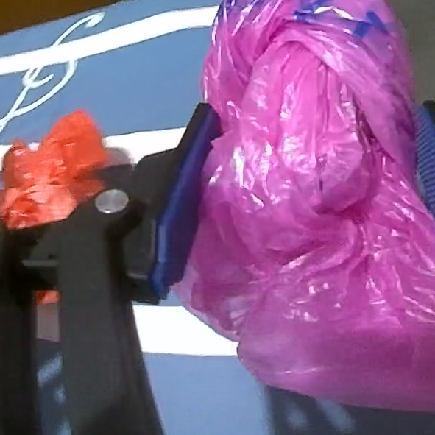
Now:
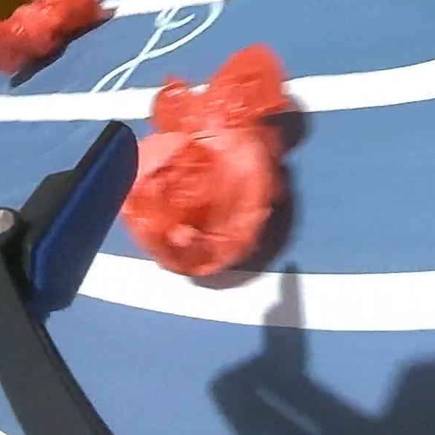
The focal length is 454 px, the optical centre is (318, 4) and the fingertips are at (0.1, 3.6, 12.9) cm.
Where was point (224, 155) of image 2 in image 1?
[44, 207]
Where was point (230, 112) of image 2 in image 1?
[54, 171]
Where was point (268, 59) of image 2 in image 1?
[85, 123]
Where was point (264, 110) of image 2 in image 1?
[84, 167]
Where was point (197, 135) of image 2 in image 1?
[29, 190]
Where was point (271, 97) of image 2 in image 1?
[91, 155]
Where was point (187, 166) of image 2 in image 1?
[18, 217]
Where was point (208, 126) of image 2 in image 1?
[38, 182]
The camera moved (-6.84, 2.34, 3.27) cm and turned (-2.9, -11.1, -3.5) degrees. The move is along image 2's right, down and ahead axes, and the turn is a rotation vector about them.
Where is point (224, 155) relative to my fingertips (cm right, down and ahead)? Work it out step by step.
Same point in image 1: (44, 207)
Lens distortion: too large to triangulate
Estimated depth ≈ 18.1 cm
Right of the camera ≈ -4.0 cm
Down from the camera ≈ 6.4 cm
Offset = (right, down, depth) - fingertips = (-4.0, 6.4, 18.1) - (0.1, 3.6, 12.9) = (-4.1, 2.8, 5.2) cm
Between the fingers? no
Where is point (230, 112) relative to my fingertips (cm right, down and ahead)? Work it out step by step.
Same point in image 1: (54, 171)
Lens distortion: too large to triangulate
Estimated depth ≈ 20.5 cm
Right of the camera ≈ -4.1 cm
Down from the camera ≈ 5.1 cm
Offset = (right, down, depth) - fingertips = (-4.1, 5.1, 20.5) - (0.1, 3.6, 12.9) = (-4.2, 1.5, 7.6) cm
Between the fingers? no
